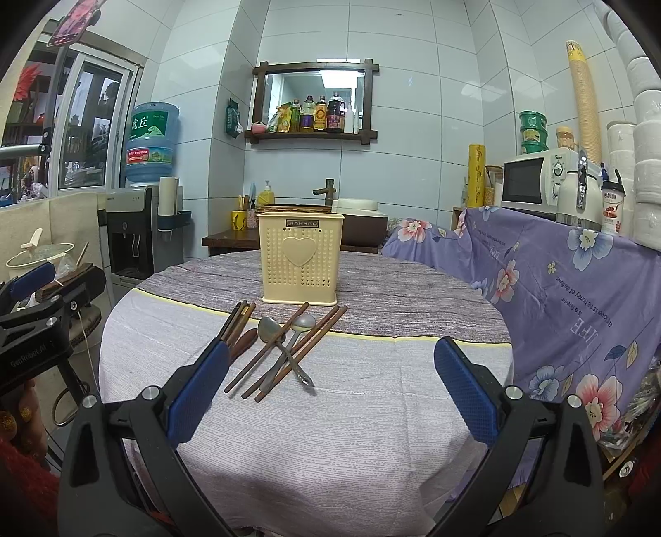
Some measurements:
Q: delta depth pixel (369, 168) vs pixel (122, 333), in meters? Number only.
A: 1.095
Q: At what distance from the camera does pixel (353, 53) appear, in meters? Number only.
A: 1.169
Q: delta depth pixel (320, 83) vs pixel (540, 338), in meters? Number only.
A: 0.761
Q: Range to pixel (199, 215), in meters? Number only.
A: 1.106
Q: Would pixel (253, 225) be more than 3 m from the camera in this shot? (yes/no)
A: No
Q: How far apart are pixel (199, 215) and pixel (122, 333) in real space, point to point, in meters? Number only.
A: 0.960
